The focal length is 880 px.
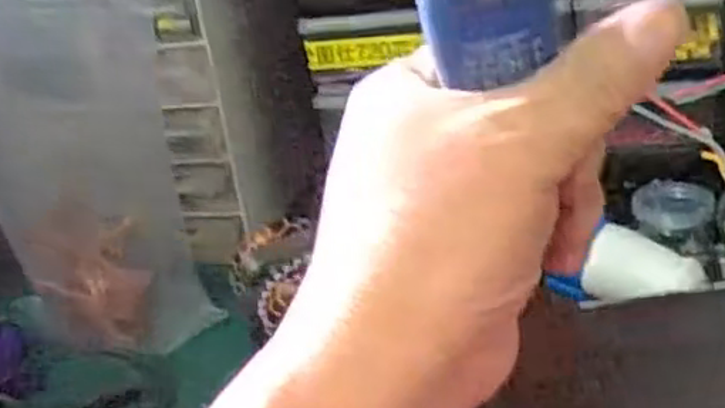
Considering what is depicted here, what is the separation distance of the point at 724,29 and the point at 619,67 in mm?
542

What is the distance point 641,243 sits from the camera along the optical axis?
68.3 centimetres

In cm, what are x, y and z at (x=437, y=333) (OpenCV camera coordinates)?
(1.7, 2.9, 19.4)

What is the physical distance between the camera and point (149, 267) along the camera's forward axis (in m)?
0.75

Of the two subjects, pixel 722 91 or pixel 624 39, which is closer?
pixel 624 39

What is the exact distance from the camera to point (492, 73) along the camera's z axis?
0.689ft

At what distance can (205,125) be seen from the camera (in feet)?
2.54

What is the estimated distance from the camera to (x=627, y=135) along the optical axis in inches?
28.93

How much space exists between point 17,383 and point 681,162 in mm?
561

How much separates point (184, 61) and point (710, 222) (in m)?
0.46

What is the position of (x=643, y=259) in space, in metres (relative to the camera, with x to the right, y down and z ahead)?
(0.217, 0.043, 0.676)

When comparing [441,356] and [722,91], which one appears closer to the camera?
[441,356]

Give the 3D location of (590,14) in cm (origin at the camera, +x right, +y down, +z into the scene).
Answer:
(18.1, -15.0, 69.6)

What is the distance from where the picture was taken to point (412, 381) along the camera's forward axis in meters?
0.19

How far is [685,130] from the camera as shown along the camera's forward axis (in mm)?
713

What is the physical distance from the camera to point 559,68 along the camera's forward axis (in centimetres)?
20.7

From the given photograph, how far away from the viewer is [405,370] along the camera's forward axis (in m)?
0.19

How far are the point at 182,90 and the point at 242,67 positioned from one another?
8.3 centimetres

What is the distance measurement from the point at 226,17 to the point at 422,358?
25.50 inches
